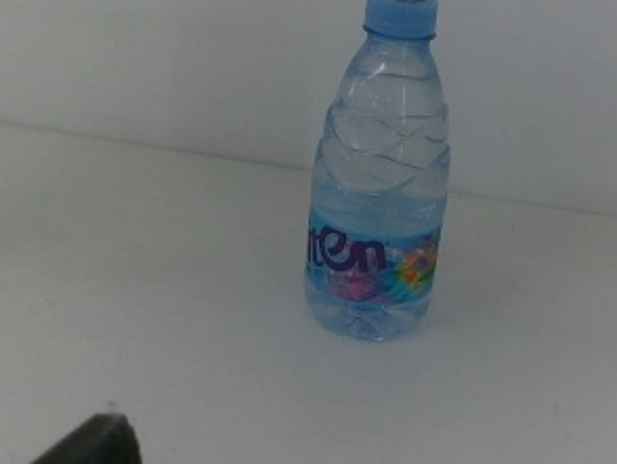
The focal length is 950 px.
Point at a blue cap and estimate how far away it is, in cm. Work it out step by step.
Location: (399, 11)
Endpoints: (365, 9), (434, 18)
Size in the image = sqrt((434 - 365)^2 + (18 - 9)^2) = 70 px
True size ≈ 3.0 cm
Distance from the camera = focal length * true size / size in the image = 950 * 3.0 / 70 = 40.7 cm
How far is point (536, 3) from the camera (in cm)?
59.2
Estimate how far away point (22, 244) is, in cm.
51.1
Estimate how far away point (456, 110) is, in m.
0.628
